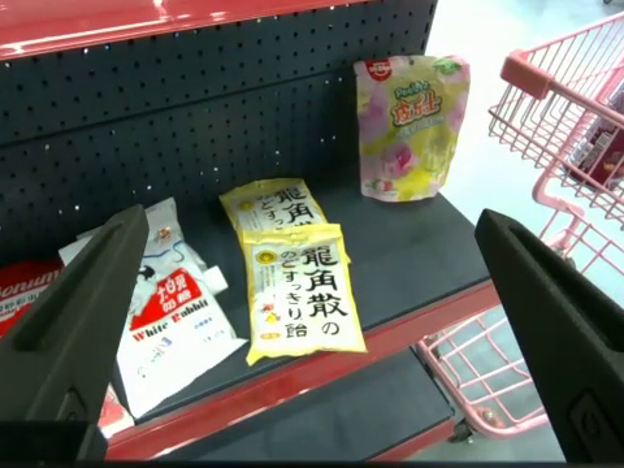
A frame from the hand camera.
closer to viewer the spot at (x=286, y=384) vs the spot at (x=451, y=229) = spot at (x=286, y=384)
closer to viewer the spot at (x=108, y=57) vs the spot at (x=42, y=268) = spot at (x=108, y=57)
closer to viewer the spot at (x=180, y=404) vs the spot at (x=47, y=30) = spot at (x=47, y=30)
the spot at (x=290, y=276) range from camera (inches) = 20.8
Distance (the spot at (x=451, y=229), the spot at (x=108, y=57)) (inches) = 19.8
the spot at (x=286, y=384) to the spot at (x=180, y=404) straight line (inches) = 4.7
